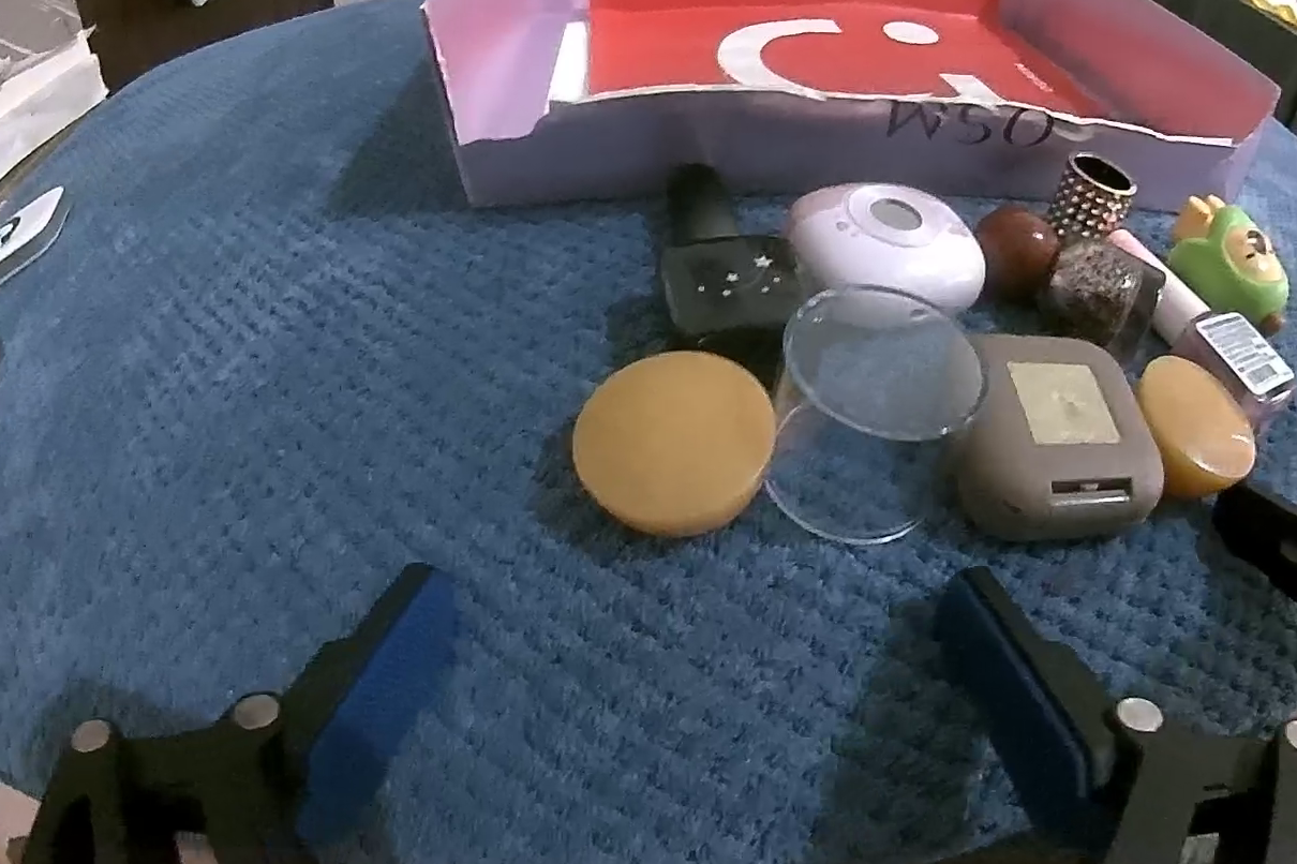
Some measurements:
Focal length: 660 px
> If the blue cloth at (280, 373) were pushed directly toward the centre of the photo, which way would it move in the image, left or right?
Right
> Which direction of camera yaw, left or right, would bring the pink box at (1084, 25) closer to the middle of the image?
Right
